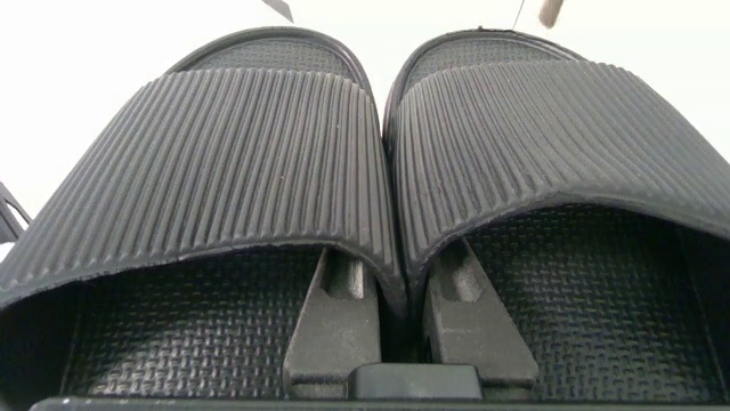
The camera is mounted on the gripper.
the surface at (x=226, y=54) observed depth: 173 mm
